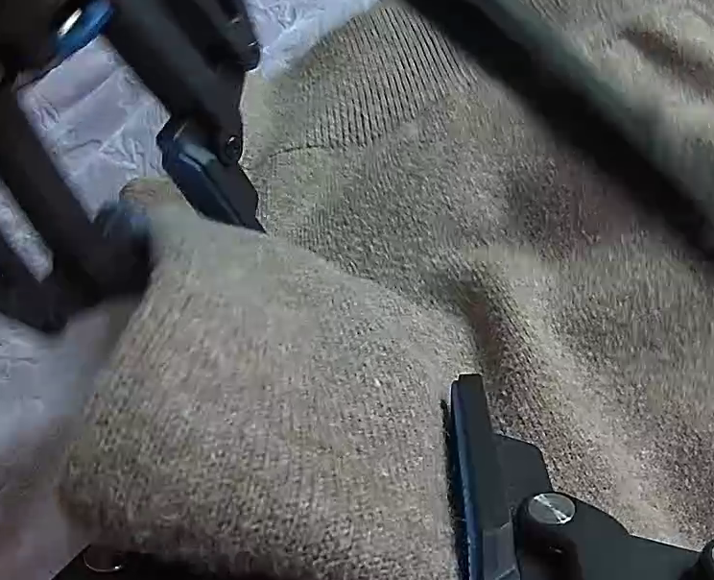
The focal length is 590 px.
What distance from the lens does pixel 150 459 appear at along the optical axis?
74 mm

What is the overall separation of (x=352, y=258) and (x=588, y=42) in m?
0.135

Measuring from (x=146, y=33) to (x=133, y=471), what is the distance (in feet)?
0.282

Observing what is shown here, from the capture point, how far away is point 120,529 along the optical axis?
0.071 meters

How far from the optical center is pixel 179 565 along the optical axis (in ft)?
0.241

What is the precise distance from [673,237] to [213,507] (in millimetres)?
149

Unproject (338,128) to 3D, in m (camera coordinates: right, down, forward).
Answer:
(-0.008, -0.066, 0.236)

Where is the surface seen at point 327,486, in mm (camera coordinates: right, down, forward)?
(-5, 28, 83)

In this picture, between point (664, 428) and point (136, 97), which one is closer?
point (664, 428)

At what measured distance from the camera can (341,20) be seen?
0.283m

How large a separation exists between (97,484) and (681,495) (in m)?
0.132

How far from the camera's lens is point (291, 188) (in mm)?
231

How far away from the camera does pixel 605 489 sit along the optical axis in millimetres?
136

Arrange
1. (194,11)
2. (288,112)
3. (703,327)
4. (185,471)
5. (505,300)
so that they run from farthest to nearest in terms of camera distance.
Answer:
(288,112), (505,300), (703,327), (194,11), (185,471)

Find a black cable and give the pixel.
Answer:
(512,36)

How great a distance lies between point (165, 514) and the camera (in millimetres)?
71

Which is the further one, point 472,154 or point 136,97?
point 136,97

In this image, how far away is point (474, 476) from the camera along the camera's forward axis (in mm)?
92
